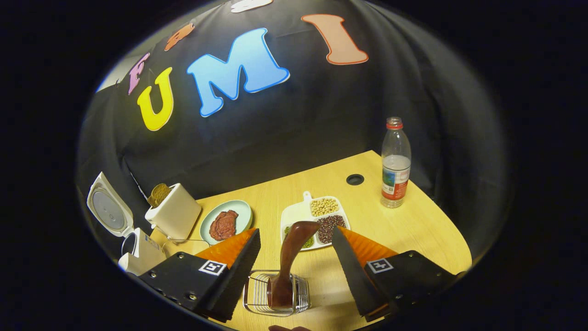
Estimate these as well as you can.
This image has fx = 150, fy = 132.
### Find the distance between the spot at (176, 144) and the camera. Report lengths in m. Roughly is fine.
0.46 m

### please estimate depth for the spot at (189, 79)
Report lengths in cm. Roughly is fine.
34 cm

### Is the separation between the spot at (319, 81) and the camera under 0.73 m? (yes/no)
yes

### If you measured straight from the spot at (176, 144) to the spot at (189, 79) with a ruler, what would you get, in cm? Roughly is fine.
31 cm

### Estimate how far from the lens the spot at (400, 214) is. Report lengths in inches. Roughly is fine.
10 in

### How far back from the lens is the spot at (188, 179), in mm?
552 mm

